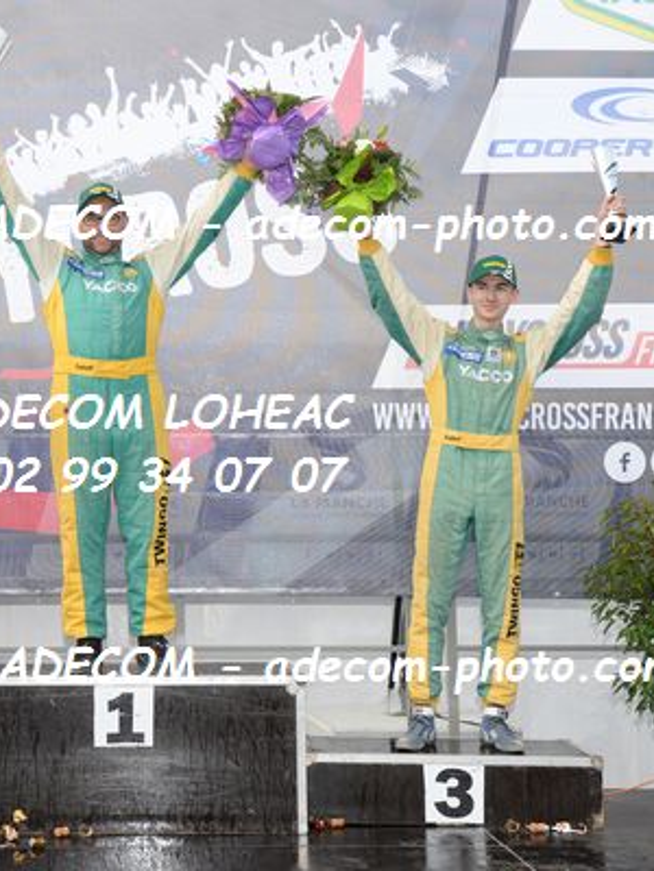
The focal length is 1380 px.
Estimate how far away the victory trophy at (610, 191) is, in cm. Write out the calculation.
Opposite edges: (604, 147), (616, 244)
Physical size ≈ 33.6 cm
Size in pixels = √((616 − 604)² + (244 − 147)²) = 98 px
Depth = focal length × physical size / size in pixels = 1380 × 33.6 / 98 = 473.1 cm
